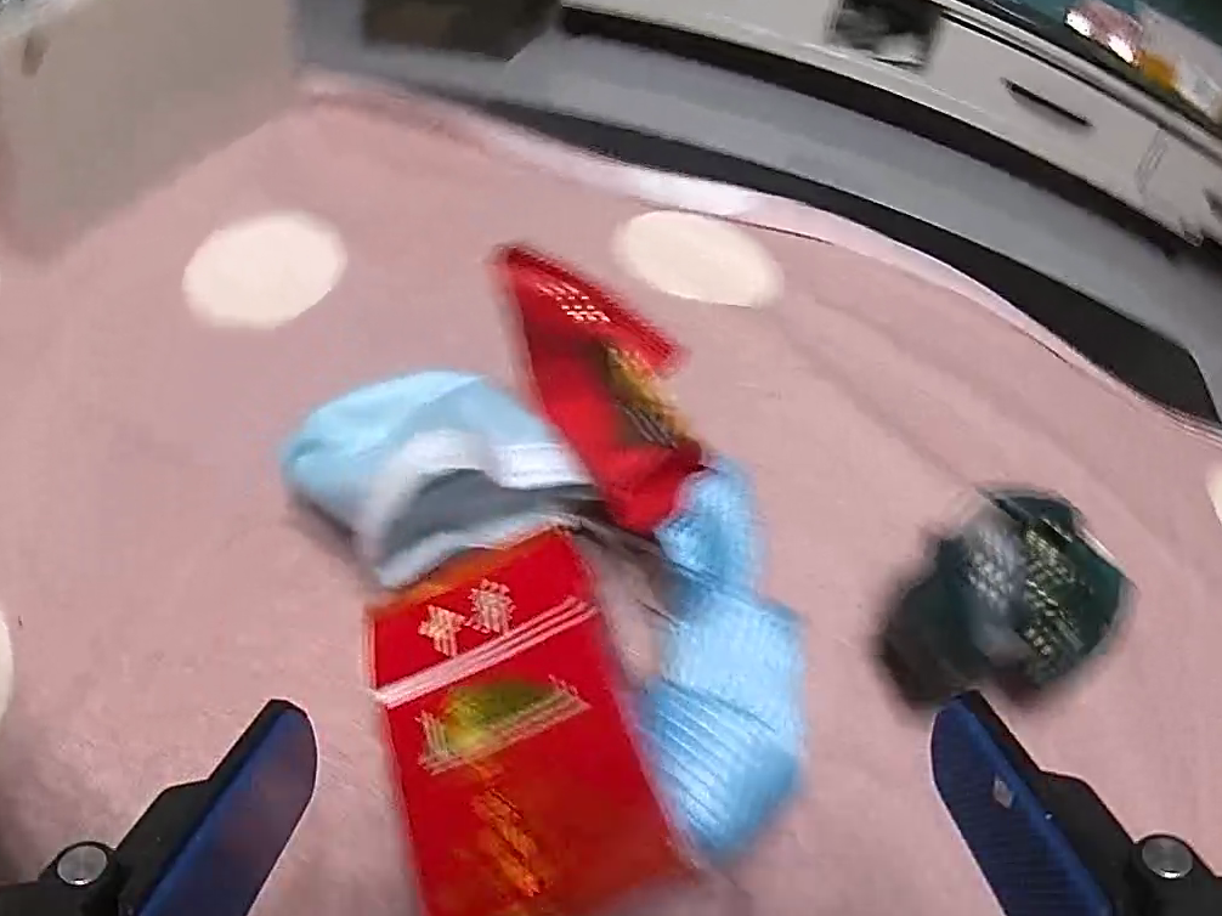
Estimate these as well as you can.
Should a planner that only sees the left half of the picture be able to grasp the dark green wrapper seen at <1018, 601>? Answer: no
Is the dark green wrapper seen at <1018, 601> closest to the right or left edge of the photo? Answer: right
